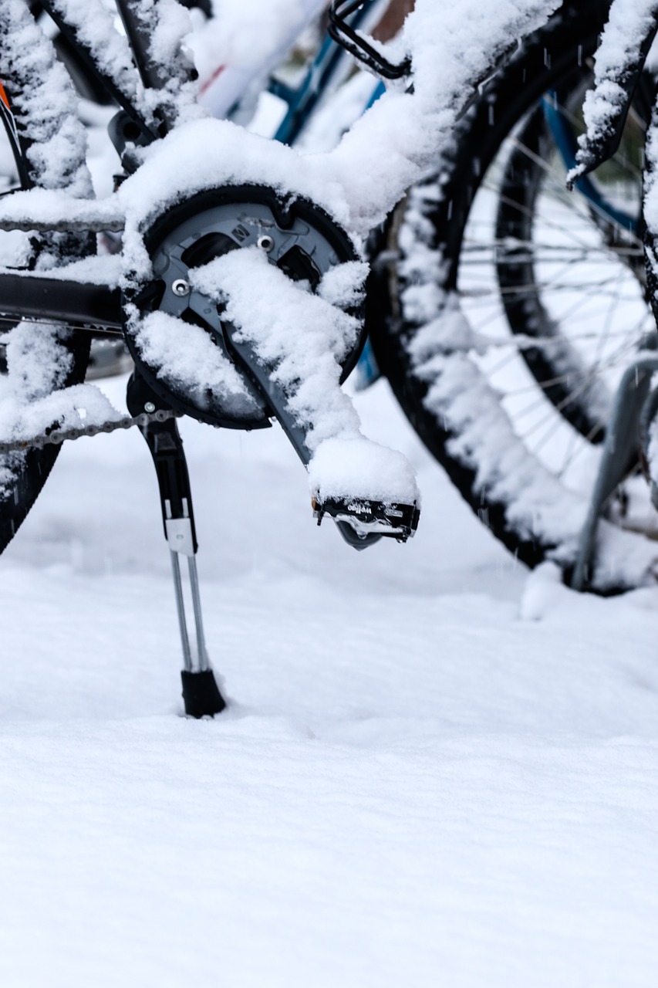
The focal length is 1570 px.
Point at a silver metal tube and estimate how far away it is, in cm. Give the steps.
Pixel: (181, 611)
Endpoints: (174, 553), (189, 672)
Span in the image = sqrt((189 - 174)^2 + (672 - 553)^2) = 120 px
Actual span ≈ 10.6 cm
Depth = focal length * actual span / span in the image = 1570 * 10.6 / 120 = 138.7 cm
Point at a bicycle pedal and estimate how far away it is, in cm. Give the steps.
Pixel: (370, 515)
Endpoints: (312, 506), (417, 524)
Span in the image = sqrt((417 - 312)^2 + (524 - 506)^2) = 107 px
Actual span ≈ 8.5 cm
Depth = focal length * actual span / span in the image = 1570 * 8.5 / 107 = 124.7 cm
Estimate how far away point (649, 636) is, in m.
1.68
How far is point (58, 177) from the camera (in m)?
1.37
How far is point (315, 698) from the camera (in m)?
1.50
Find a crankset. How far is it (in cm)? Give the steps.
Pixel: (203, 315)
Endpoints: (177, 410), (270, 189)
Span in the image = sqrt((270 - 177)^2 + (410 - 189)^2) = 240 px
Actual span ≈ 20.1 cm
Depth = focal length * actual span / span in the image = 1570 * 20.1 / 240 = 131.5 cm
